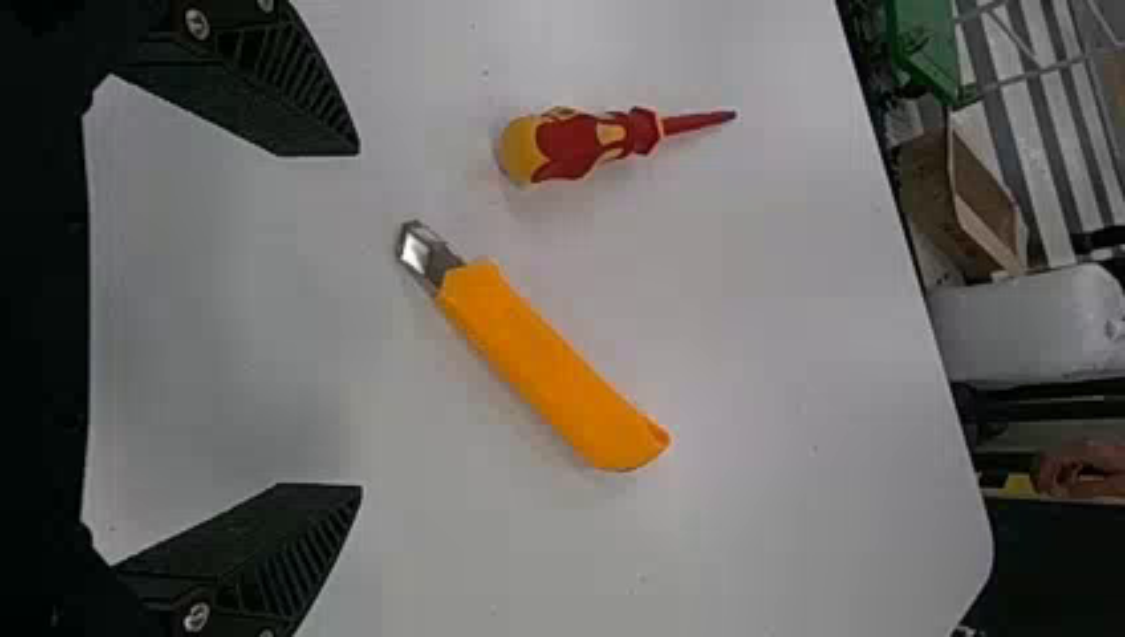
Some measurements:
Jaw opening for the handle at (614, 436)? Answer in a sentence. I'd estimate 0.028 meters.
wondering how long the handle at (614, 436) is
Tell me briefly. close to 0.119 meters
How far does the handle at (614, 436) lie from the point of view of this shot? Tell me briefly. Close to 0.251 meters.
